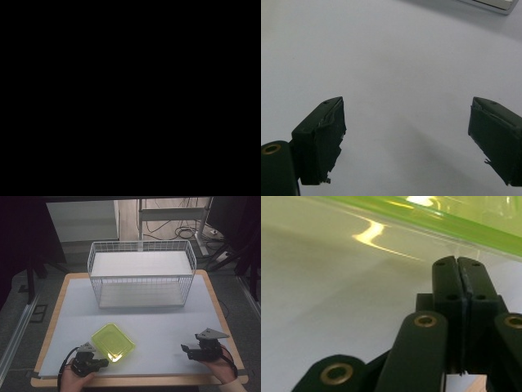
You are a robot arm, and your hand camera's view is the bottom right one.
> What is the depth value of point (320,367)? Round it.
6 centimeters
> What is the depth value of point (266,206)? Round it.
14 centimeters
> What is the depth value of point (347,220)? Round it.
14 centimeters
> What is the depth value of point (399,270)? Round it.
14 centimeters
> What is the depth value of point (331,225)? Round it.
14 centimeters
